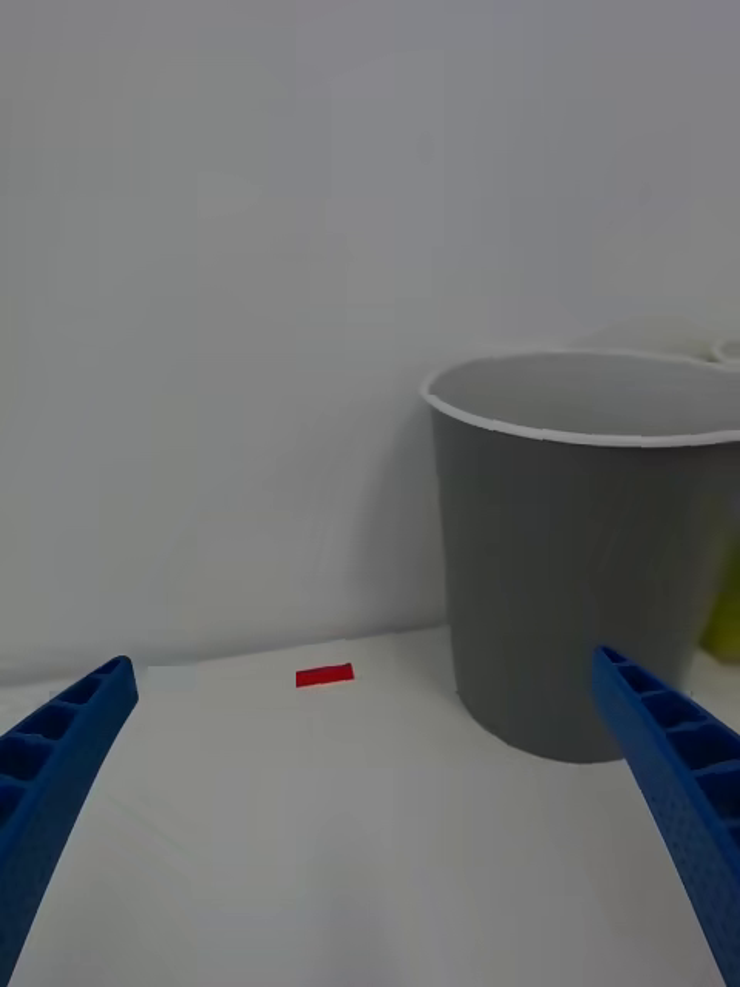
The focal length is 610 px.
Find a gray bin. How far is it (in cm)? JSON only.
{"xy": [578, 560], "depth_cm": 31.7}
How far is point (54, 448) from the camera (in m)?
0.417
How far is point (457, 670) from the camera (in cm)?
44.7
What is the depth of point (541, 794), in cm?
37.3
